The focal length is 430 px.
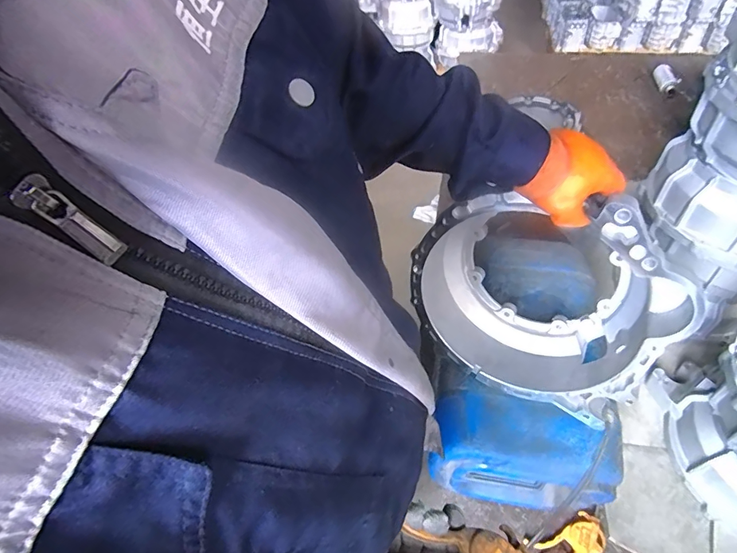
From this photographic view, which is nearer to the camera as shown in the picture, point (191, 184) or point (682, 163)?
point (191, 184)

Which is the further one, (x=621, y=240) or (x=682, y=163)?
(x=682, y=163)

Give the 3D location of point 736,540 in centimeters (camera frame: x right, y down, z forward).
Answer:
(61.3, 43.7, 68.0)

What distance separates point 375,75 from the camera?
36.3cm

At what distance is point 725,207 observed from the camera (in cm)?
70.8

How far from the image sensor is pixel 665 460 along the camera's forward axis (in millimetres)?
780

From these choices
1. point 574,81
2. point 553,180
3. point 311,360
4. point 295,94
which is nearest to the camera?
point 311,360

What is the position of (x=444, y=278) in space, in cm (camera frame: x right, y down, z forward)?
(12.7, 0.3, 70.1)

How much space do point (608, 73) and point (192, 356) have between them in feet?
6.486

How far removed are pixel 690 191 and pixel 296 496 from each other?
870 millimetres

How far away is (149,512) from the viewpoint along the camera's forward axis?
14.6 centimetres

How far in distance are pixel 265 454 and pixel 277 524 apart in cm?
3.0

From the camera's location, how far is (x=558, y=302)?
2.506ft

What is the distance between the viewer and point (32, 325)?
0.126 metres

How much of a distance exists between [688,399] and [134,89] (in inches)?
38.49

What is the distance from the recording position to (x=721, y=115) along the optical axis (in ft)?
2.145

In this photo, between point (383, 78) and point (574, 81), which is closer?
point (383, 78)

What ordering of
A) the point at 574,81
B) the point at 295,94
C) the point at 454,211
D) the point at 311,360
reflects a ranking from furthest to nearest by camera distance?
the point at 574,81
the point at 454,211
the point at 295,94
the point at 311,360

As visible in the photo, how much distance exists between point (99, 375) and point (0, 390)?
2.2 centimetres

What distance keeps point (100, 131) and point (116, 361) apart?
0.069m

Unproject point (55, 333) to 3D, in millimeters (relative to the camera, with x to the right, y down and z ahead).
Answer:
(-89, 17, 129)

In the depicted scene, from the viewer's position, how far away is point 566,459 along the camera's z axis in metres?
0.593

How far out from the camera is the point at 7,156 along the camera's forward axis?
4.70 inches
